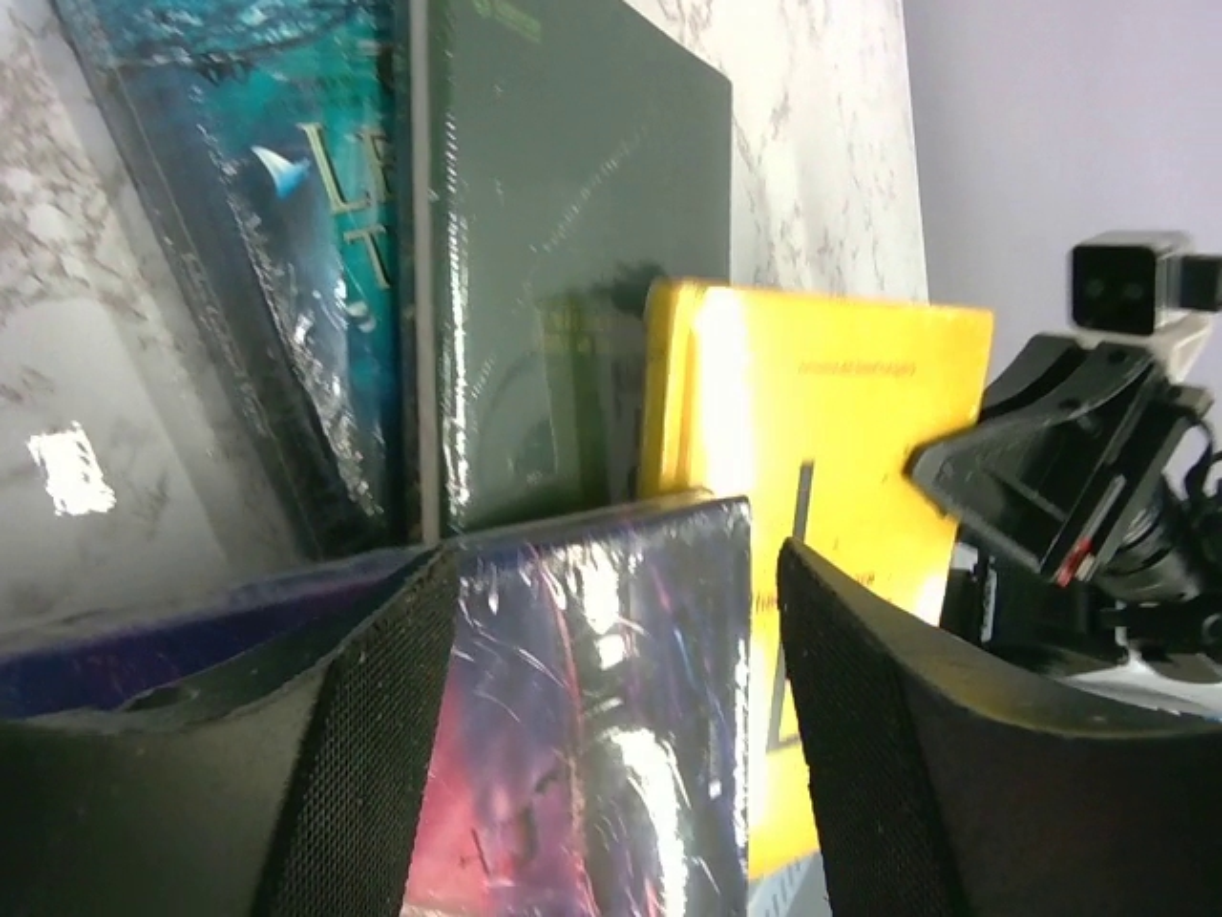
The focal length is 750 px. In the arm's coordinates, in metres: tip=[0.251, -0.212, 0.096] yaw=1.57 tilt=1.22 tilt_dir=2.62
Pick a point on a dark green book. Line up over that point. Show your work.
Dark green book: at (566, 134)
Going straight down, the gripper lands at: (534, 552)
Error right in the image ≈ 0.031 m
Error up in the image ≈ 0.113 m
Image right, in the arm's axes = (cos(yaw), sin(yaw)) = (cos(1.57), sin(1.57)) = (0.001, 1.000)
Image up, in the arm's axes = (-sin(yaw), cos(yaw)) = (-1.000, 0.001)
Move = error right × image right + error up × image up = 0.031 × (0.001, 1.000) + 0.113 × (-1.000, 0.001) = (-0.113, 0.031) m
New position = tip + move = (0.251, -0.212) + (-0.113, 0.031) = (0.138, -0.181) m
Length of the move = √((-0.113)² + 0.031²) = 0.117 m
Already lined up (within 0.02 m)? 0.117 ≥ 0.02, so no
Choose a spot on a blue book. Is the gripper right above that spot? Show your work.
Blue book: at (249, 113)
Going straight down, the gripper lands at: (534, 552)
Error right in the image ≈ -0.049 m
Error up in the image ≈ 0.089 m
Image right, in the arm's axes = (cos(yaw), sin(yaw)) = (cos(1.57), sin(1.57)) = (0.001, 1.000)
Image up, in the arm's axes = (-sin(yaw), cos(yaw)) = (-1.000, 0.001)
Move = error right × image right + error up × image up = -0.049 × (0.001, 1.000) + 0.089 × (-1.000, 0.001) = (-0.089, -0.049) m
New position = tip + move = (0.251, -0.212) + (-0.089, -0.049) = (0.162, -0.261) m
Length of the move = √((-0.089)² + (-0.049)²) = 0.102 m
Lined up (within 0.02 m)? 0.102 ≥ 0.02, so no
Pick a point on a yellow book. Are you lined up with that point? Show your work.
Yellow book: at (787, 400)
Going straight down, the gripper lands at: (534, 552)
Error right in the image ≈ 0.097 m
Error up in the image ≈ 0.044 m
Image right, in the arm's axes = (cos(yaw), sin(yaw)) = (cos(1.57), sin(1.57)) = (0.001, 1.000)
Image up, in the arm's axes = (-sin(yaw), cos(yaw)) = (-1.000, 0.001)
Move = error right × image right + error up × image up = 0.097 × (0.001, 1.000) + 0.044 × (-1.000, 0.001) = (-0.044, 0.097) m
New position = tip + move = (0.251, -0.212) + (-0.044, 0.097) = (0.207, -0.115) m
Length of the move = √((-0.044)² + 0.097²) = 0.107 m
Lined up (within 0.02 m)? 0.107 ≥ 0.02, so no
